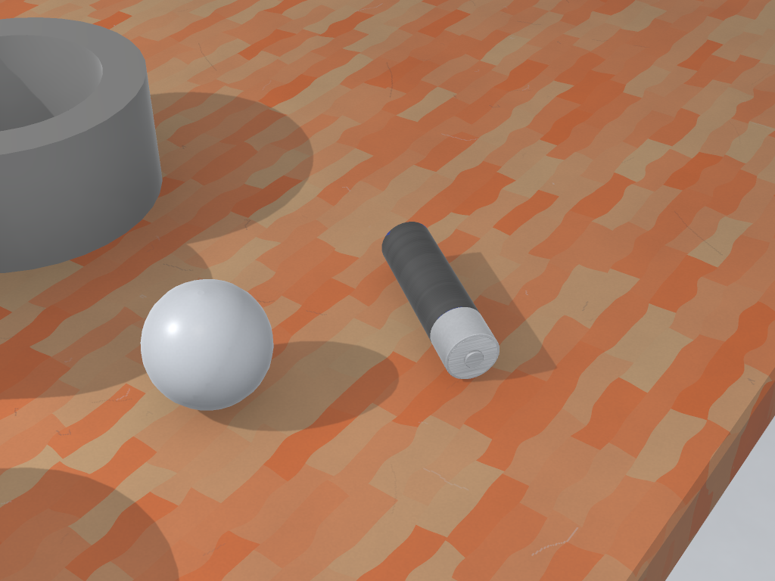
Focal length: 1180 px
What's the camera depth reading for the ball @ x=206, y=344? 337 millimetres.
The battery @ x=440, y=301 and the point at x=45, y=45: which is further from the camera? The point at x=45, y=45.
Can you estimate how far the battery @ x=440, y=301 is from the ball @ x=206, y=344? 80 millimetres.
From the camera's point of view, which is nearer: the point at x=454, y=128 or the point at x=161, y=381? The point at x=161, y=381.
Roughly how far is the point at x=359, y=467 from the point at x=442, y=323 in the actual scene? 56 millimetres.
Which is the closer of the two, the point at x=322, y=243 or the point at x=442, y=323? The point at x=442, y=323.
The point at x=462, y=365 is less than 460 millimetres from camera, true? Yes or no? Yes.
